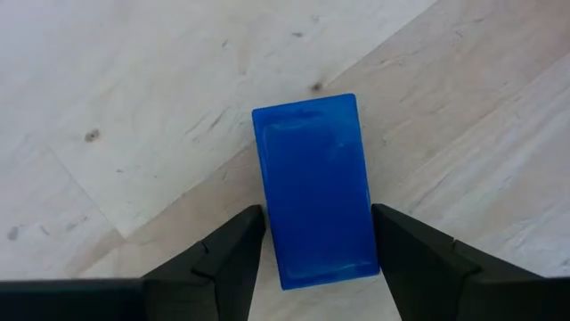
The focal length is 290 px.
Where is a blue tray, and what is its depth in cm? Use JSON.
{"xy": [307, 130], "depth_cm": 9.7}
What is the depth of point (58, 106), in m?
0.106
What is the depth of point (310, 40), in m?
0.107
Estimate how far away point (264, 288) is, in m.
0.114
